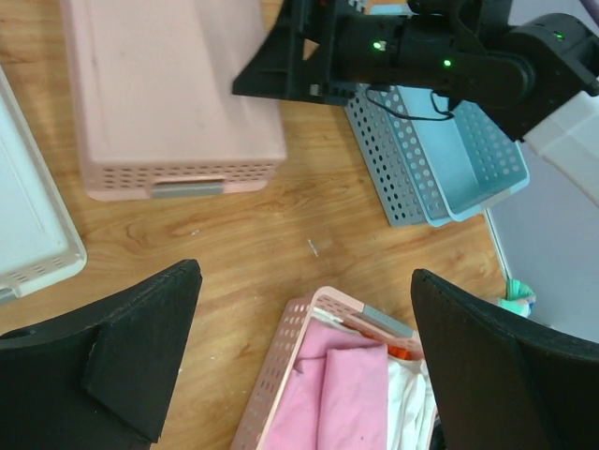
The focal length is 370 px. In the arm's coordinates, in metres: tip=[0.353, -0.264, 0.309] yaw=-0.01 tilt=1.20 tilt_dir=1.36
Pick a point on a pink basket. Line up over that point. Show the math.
Pink basket: at (352, 311)
Where the gripper would land: (180, 307)
Error right in the image: about 0.179 m
Error up in the image: about 0.002 m
Image right, in the arm's axes = (cos(yaw), sin(yaw)) = (cos(-0.01), sin(-0.01)) = (1.000, -0.010)
Image up, in the arm's axes = (-sin(yaw), cos(yaw)) = (0.010, 1.000)
Move = error right * image right + error up * image up = 0.179 * (1.000, -0.010) + 0.002 * (0.010, 1.000) = (0.179, 0.000) m
Goal = tip + move = (0.353, -0.264) + (0.179, 0.000) = (0.532, -0.264) m
Length of the move = sqrt(0.179^2 + 0.000^2) = 0.179 m
Lined up already (within 0.02 m)? 0.179 >= 0.02, so no
